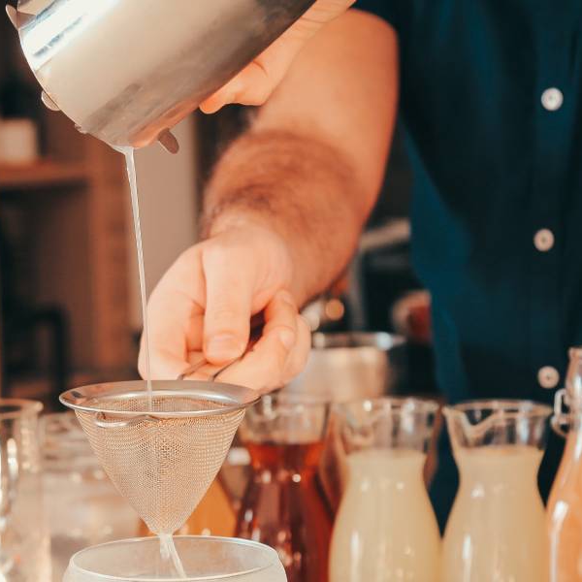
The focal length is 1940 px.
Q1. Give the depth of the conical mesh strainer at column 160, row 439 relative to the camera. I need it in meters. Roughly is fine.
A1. 0.85 meters.

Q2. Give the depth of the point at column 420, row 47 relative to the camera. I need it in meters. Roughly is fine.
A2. 1.28 meters.

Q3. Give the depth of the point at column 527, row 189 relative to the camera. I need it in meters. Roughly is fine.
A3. 1.24 meters.

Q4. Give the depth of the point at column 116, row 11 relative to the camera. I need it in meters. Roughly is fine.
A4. 0.76 meters.

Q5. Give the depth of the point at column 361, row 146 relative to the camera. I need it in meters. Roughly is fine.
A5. 1.26 meters.

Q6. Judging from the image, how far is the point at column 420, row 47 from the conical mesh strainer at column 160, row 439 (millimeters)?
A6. 513 millimeters.

